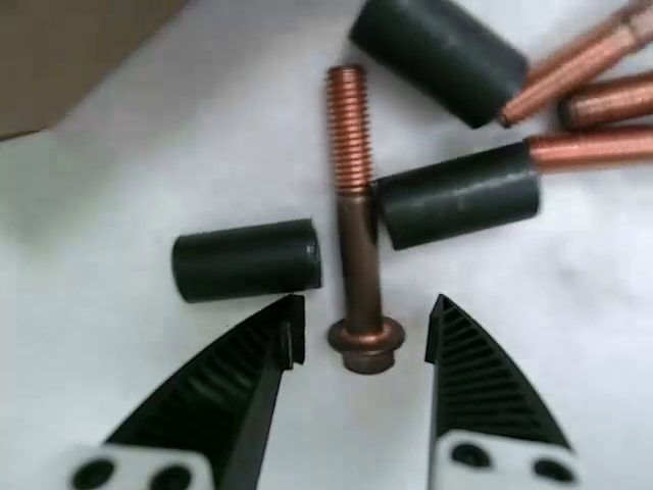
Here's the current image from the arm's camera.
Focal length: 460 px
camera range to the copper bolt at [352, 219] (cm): 12
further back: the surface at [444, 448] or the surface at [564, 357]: surface at [564, 357]
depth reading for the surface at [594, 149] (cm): 11
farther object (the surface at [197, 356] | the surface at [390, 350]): surface at [390, 350]
